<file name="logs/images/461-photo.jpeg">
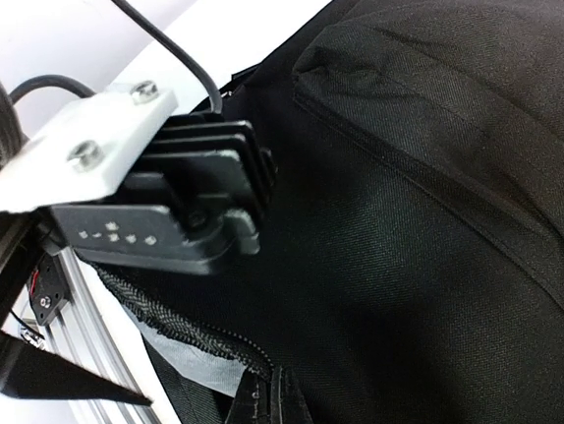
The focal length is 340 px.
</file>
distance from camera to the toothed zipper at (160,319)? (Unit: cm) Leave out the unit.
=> 9.3
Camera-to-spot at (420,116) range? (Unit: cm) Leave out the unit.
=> 14.6
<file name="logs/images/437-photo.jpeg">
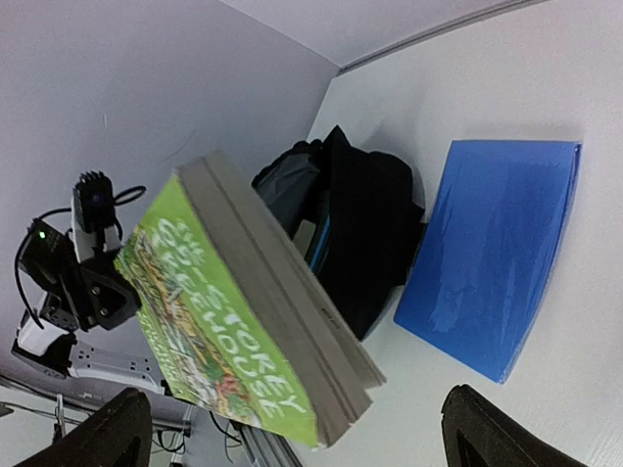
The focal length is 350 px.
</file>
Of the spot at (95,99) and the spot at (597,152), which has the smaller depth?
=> spot at (597,152)
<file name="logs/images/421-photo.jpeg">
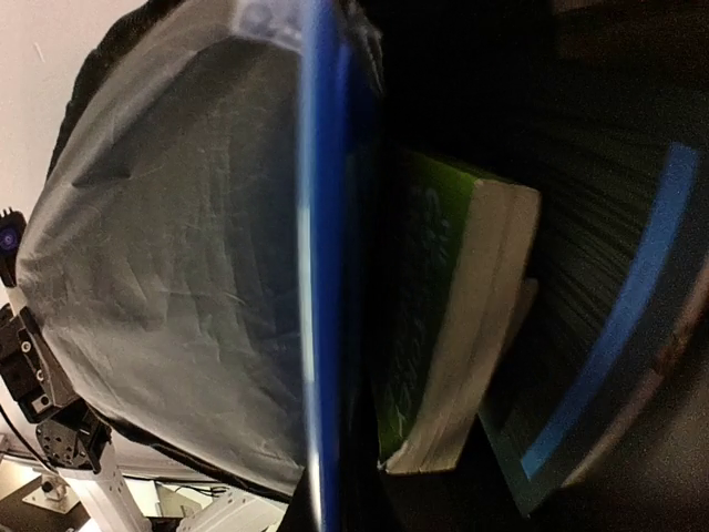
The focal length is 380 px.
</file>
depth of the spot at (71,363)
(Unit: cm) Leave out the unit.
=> 13.7
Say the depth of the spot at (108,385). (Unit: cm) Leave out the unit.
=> 13.9
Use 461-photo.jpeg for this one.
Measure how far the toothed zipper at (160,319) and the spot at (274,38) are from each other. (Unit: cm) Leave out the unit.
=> 35.7
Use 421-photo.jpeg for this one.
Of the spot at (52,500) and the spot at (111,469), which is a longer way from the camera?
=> spot at (52,500)
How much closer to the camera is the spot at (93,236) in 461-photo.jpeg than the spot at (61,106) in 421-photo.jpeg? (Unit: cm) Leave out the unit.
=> 26.6
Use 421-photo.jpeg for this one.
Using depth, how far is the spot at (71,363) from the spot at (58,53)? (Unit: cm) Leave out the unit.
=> 40.0
